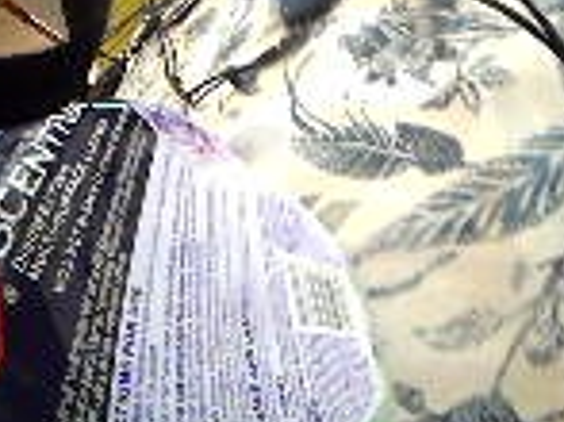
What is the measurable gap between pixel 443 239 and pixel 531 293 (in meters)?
0.04

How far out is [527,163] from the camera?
9.1cm

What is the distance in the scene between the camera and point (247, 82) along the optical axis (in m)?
0.20

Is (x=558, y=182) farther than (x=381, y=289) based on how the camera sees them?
No

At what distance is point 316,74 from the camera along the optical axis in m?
0.17

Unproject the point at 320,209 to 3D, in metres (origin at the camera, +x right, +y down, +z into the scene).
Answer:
(0.019, -0.001, 0.149)

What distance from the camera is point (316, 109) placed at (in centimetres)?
16.2

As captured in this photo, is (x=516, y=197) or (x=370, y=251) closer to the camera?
(x=516, y=197)

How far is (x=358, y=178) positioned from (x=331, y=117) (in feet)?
0.14

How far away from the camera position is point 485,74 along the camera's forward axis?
0.10 m

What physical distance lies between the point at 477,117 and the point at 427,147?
26mm

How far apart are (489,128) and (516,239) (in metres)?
0.05

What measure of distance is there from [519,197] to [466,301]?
4.4cm

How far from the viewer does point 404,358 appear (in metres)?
0.11

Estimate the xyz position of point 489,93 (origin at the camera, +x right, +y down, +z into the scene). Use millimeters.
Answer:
(93, -46, 102)

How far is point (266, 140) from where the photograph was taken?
182mm

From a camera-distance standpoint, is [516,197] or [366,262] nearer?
[516,197]

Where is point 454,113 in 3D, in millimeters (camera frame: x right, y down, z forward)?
(78, -40, 112)

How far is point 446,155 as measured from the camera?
0.11 metres

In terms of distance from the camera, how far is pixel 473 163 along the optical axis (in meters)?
0.10

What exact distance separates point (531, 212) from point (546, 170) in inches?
0.70
